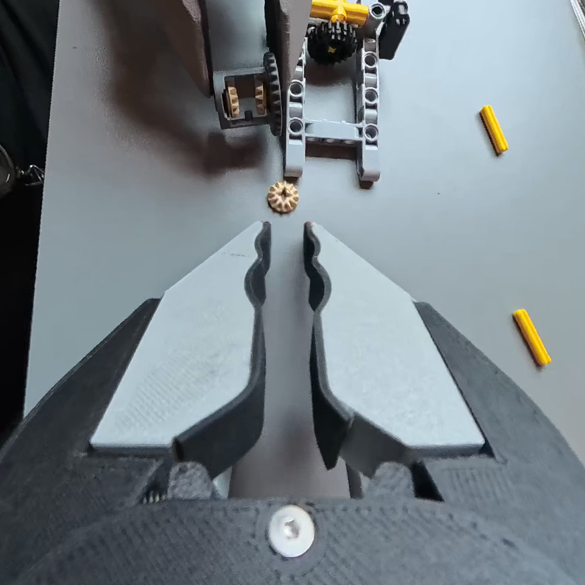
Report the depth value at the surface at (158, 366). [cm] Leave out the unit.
7.9
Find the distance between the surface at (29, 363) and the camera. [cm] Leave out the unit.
13.4
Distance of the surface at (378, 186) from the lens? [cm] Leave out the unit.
16.6
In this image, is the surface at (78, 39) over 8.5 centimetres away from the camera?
Yes.
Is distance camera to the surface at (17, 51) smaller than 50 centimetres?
Yes.
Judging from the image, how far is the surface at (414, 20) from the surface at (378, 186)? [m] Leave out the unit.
0.092
